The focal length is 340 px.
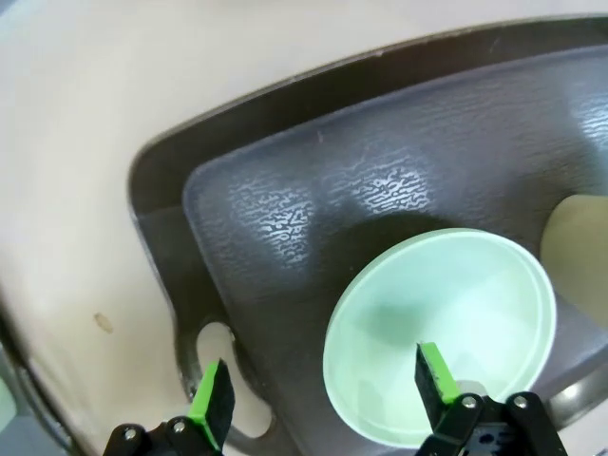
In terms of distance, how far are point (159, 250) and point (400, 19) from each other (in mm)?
183

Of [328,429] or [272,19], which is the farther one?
[328,429]

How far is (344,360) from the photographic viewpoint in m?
0.165

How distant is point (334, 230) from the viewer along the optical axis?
0.579 feet

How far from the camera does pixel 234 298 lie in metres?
0.181

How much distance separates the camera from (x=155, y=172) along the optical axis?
0.540 ft

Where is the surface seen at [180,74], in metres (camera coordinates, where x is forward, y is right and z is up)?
(0.158, -0.061, 0.083)

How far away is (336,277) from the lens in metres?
0.183

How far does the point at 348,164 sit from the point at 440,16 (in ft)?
0.354

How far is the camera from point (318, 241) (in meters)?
0.177

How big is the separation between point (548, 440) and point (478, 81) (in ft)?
0.593

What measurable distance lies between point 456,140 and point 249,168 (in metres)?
0.112

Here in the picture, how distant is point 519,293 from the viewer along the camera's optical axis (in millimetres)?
149

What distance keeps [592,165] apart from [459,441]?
0.756 ft

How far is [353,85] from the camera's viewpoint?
0.530 feet

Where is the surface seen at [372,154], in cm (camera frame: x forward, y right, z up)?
(16.9, 3.8, 4.1)

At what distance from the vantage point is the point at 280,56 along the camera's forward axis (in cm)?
16.0

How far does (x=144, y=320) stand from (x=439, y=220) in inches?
6.92

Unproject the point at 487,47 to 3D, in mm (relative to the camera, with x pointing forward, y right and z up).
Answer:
(163, 113, 112)
